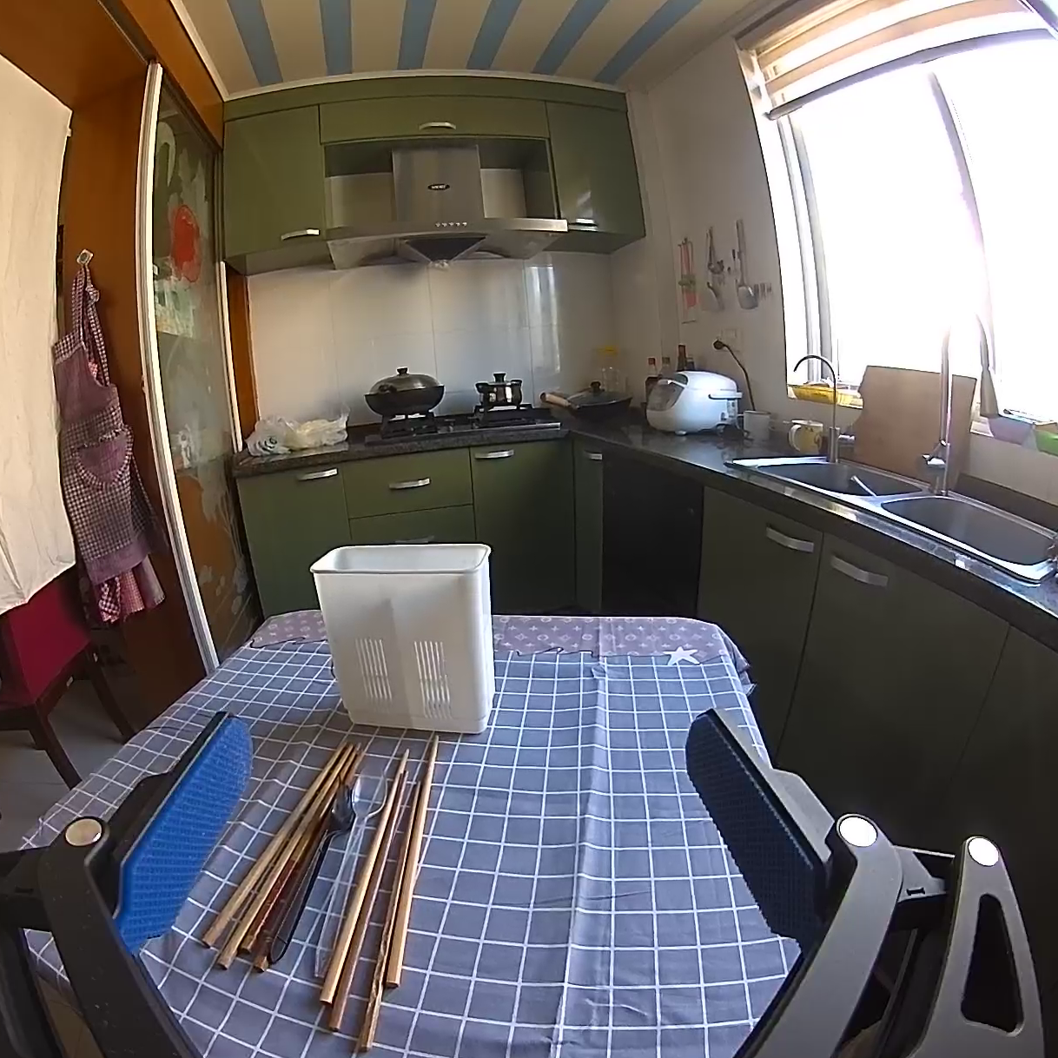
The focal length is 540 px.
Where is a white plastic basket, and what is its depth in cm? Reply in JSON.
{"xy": [406, 612], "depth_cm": 42.5}
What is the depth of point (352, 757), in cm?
44.0
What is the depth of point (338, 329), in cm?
219.3
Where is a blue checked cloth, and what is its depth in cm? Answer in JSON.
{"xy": [594, 957], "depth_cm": 24.3}
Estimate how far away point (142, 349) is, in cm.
111.9
